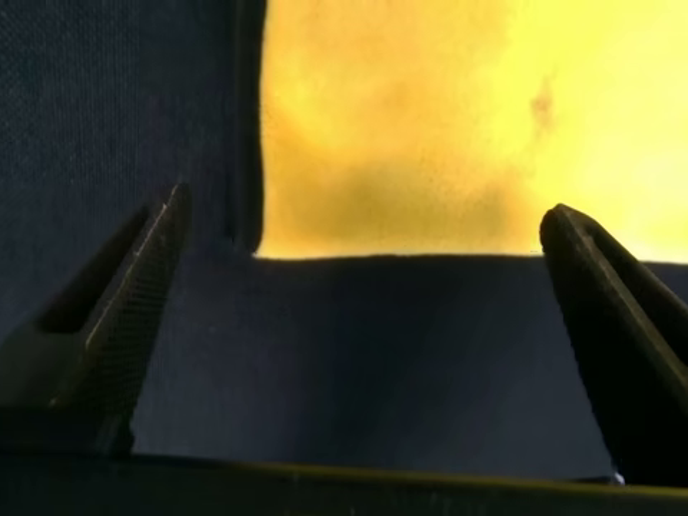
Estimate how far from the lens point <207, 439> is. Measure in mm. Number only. 251
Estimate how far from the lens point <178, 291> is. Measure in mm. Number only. 209
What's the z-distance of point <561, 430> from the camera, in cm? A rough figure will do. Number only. 32
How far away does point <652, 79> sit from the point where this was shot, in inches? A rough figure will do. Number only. 8
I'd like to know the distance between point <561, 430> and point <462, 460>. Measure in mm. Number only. 71
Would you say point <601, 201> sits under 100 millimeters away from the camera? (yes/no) no
